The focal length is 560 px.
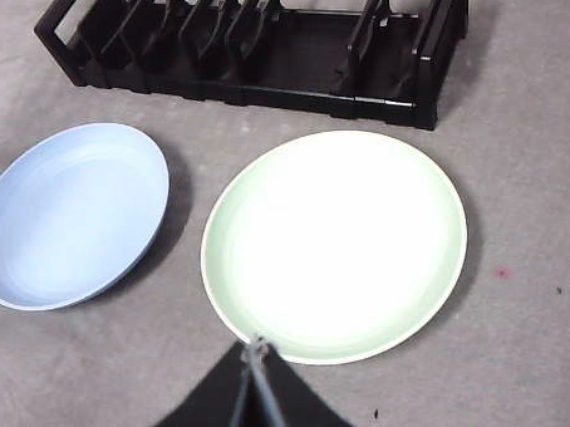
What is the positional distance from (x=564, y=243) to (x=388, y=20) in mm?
262

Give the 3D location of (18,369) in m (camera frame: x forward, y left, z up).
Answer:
(0.457, 0.222, -0.130)

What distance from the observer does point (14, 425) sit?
1.411ft

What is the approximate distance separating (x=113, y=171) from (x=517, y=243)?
14.32 inches

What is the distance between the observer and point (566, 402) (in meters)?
0.351

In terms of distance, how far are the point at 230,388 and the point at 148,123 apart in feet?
1.671

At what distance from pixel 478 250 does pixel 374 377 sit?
0.121m

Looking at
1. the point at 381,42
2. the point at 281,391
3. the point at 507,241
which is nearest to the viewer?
the point at 281,391

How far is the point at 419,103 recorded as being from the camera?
471 mm

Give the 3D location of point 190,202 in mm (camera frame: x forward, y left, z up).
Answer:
(510, 86, 10)

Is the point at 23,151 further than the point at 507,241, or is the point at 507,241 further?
the point at 23,151

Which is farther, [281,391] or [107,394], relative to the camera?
[107,394]

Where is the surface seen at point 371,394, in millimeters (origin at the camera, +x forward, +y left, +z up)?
(382, -58, -123)

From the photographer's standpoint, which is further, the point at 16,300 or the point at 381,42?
the point at 381,42

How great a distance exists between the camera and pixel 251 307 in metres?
0.438

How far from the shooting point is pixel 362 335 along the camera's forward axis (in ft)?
1.331

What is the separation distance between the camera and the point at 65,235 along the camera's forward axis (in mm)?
518

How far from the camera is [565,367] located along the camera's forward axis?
36.3cm

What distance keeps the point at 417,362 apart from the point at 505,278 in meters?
0.087

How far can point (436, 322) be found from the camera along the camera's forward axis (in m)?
0.399

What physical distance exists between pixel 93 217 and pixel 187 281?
125 millimetres

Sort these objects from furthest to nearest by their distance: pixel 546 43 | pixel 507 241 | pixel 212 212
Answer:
pixel 546 43 > pixel 212 212 > pixel 507 241

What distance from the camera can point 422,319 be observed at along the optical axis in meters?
0.385
